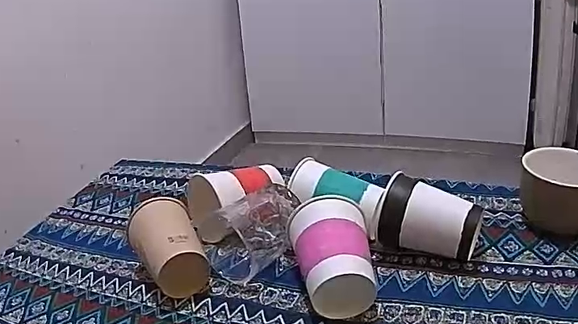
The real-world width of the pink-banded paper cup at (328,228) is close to 2.4 inches.
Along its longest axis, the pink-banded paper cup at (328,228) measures 4.4 inches.
